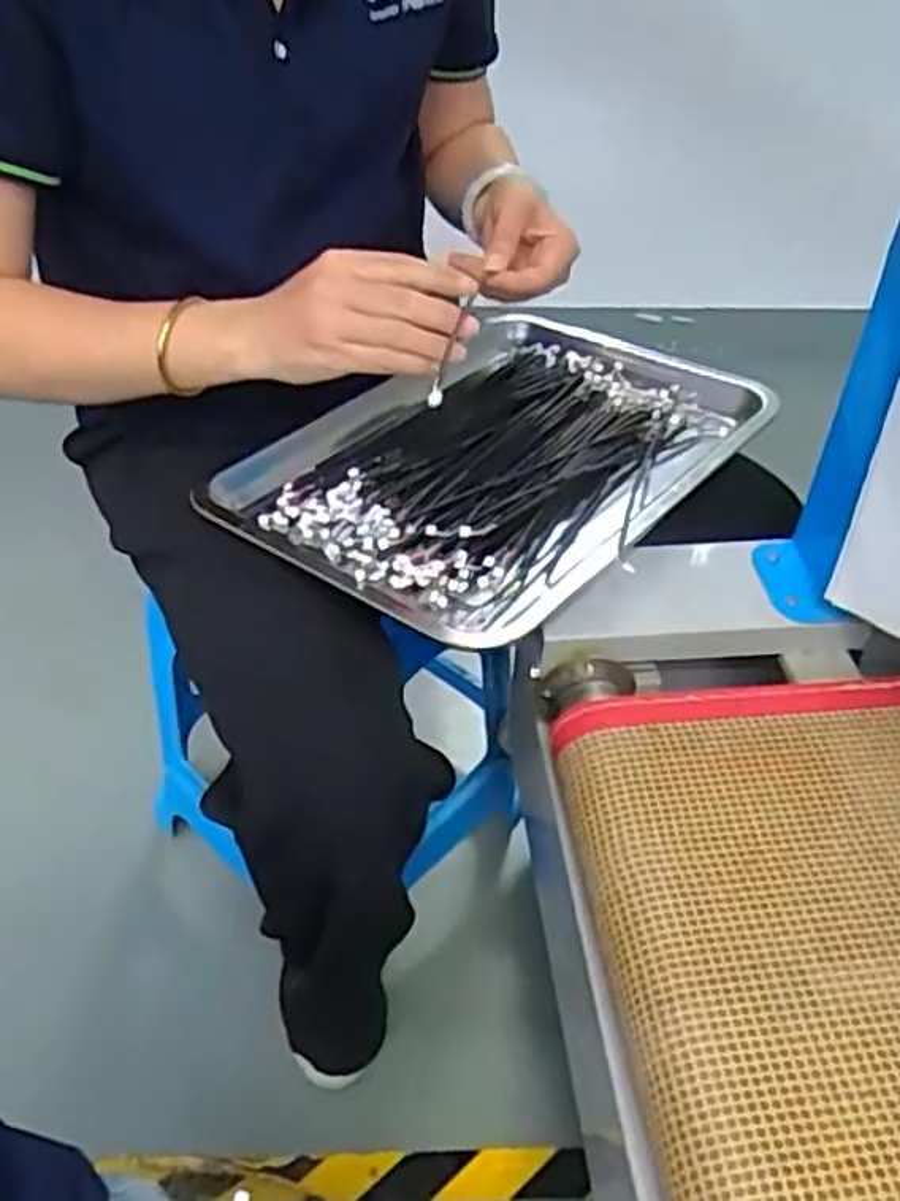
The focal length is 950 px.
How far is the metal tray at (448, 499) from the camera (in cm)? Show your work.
Edge pixels: (192, 503), (775, 400)
Physical size: about 45.8 cm
Size in the image = sqrt((775 - 192)^2 + (503 - 400)^2) = 592 px
Depth = focal length * physical size / size in the image = 950 * 45.8 / 592 = 73.5 cm
